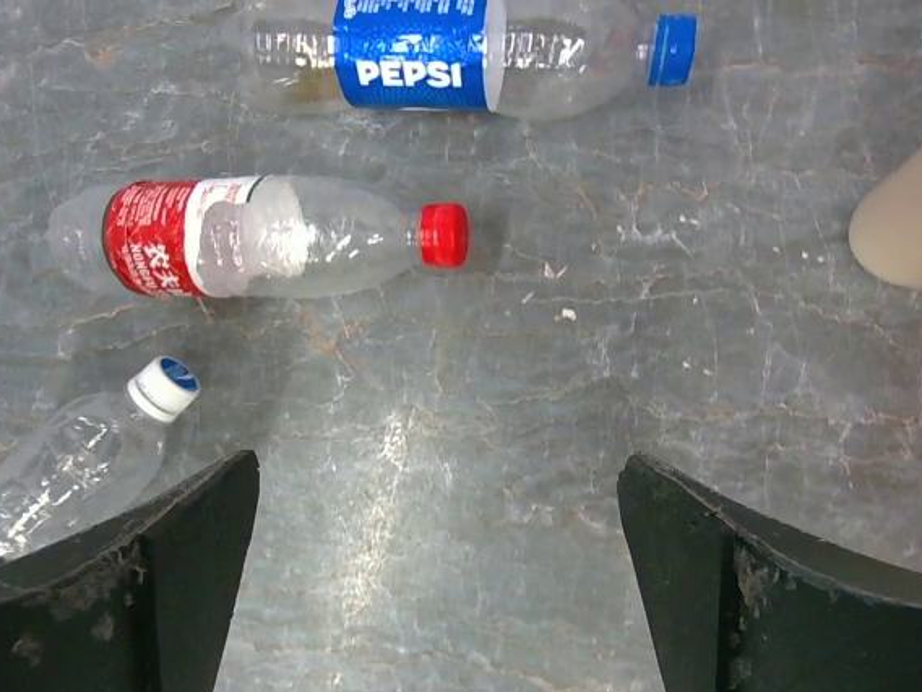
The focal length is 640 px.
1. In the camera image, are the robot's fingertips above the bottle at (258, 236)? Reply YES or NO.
NO
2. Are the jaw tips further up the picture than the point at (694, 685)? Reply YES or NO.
YES
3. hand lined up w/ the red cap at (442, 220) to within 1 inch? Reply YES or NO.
NO
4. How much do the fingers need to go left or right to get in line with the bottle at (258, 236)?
3.4 inches left
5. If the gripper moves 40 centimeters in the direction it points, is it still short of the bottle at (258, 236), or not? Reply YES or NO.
NO
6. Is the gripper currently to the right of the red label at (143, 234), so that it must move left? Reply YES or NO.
YES
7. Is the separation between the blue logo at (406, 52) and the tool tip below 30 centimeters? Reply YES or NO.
YES
